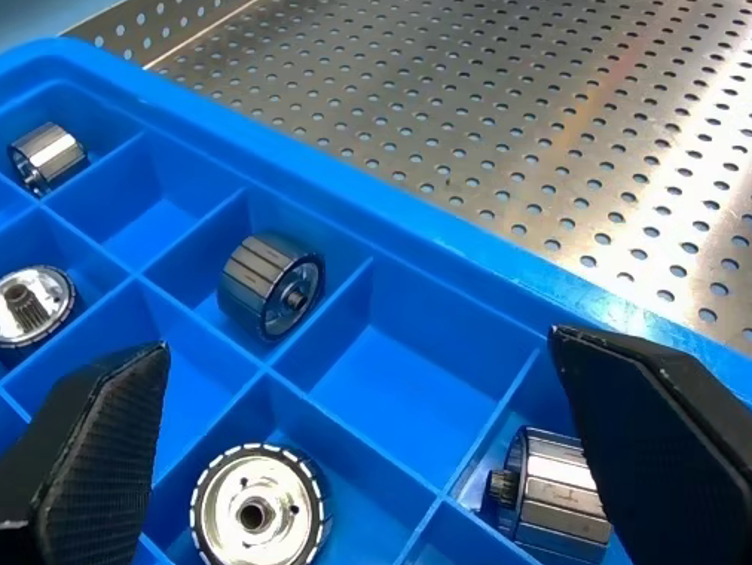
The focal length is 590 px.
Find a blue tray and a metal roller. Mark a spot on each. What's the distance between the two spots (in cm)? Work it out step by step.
Blue tray: pixel (412, 373), depth ≈ 20.9 cm
Metal roller: pixel (274, 277), depth ≈ 19.1 cm
Offset across the image ≈ 6.0 cm
Depth offset = 20.9 - 19.1 = 1.8 cm
Straight-line distance = sqrt(offset across the image^2 + depth offset^2) = sqrt(6.0^2 + 1.8^2) = 6.3 cm
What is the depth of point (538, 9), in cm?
40.8
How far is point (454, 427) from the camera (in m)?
0.20
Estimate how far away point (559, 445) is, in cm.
15.7
